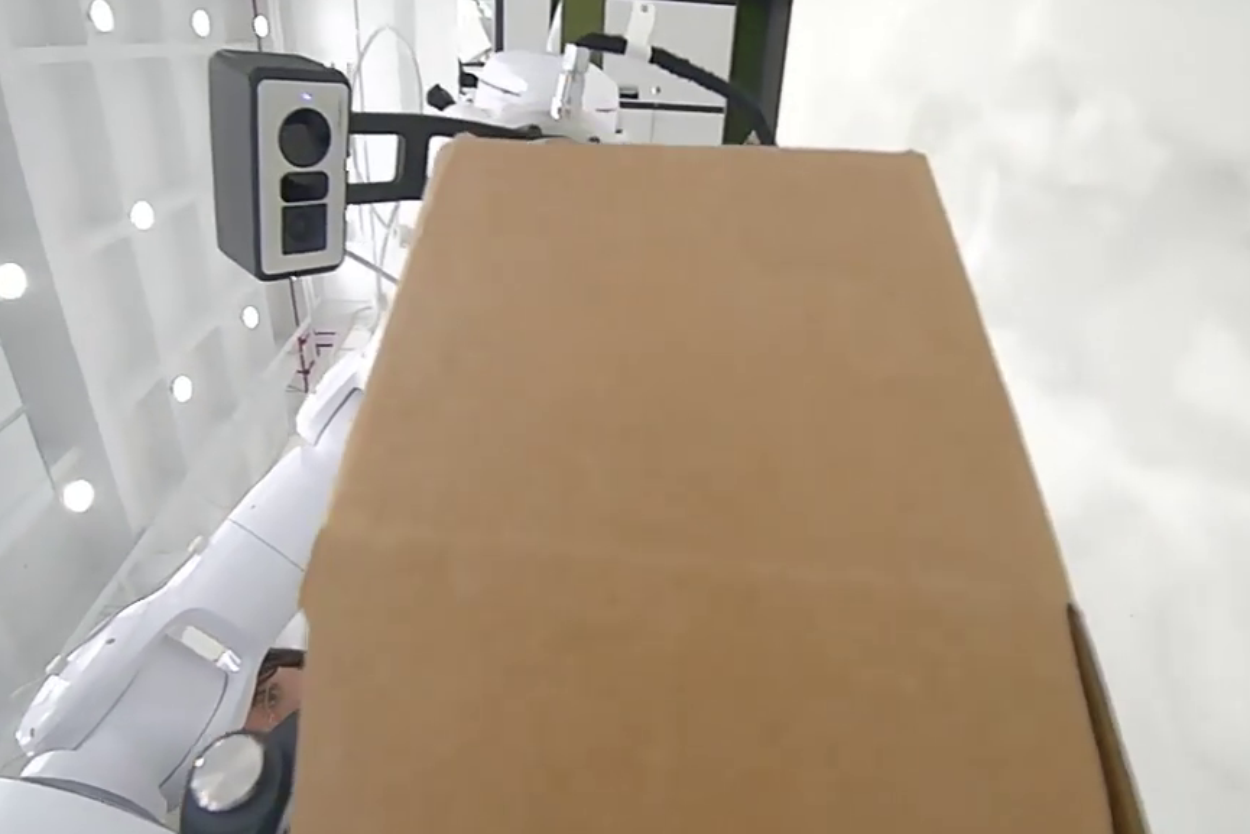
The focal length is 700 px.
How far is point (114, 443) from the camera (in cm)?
442.3
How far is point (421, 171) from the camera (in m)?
0.268
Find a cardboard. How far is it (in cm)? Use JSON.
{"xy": [711, 713], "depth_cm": 6.0}
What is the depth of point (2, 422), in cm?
372.7
